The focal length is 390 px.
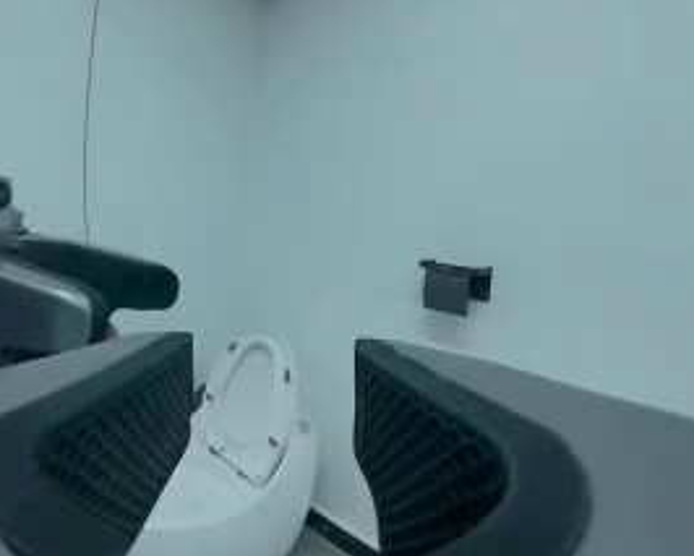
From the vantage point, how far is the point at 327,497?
1513 mm

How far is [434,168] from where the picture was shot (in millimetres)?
1209

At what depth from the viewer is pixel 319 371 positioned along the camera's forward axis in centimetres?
153.0

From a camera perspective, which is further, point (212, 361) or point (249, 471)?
point (212, 361)

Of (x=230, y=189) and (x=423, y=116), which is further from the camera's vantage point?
(x=230, y=189)

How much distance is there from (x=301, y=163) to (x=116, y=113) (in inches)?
30.84

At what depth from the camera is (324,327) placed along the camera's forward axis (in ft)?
4.946

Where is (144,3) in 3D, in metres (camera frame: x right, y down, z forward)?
(-0.827, -1.095, 1.205)

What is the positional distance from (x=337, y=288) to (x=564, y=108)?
3.075ft

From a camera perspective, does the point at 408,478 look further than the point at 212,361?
No

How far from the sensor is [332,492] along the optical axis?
1.494 metres

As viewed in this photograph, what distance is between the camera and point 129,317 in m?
1.473

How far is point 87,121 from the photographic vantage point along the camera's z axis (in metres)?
1.173

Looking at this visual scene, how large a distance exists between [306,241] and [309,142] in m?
0.408

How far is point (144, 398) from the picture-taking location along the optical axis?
9.2cm

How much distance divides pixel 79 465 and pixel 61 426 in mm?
13

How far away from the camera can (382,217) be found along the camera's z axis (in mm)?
1340

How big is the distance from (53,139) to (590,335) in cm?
175.7

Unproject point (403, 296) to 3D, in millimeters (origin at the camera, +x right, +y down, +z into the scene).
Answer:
(178, 60, 1304)

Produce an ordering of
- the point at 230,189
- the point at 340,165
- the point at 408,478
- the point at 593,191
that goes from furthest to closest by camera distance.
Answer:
the point at 230,189, the point at 340,165, the point at 593,191, the point at 408,478

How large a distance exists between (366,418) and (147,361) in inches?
2.42

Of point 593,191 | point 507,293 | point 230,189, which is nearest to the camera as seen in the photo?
point 593,191

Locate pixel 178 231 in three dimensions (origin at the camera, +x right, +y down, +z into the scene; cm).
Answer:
(-70.3, -17.2, 156.3)
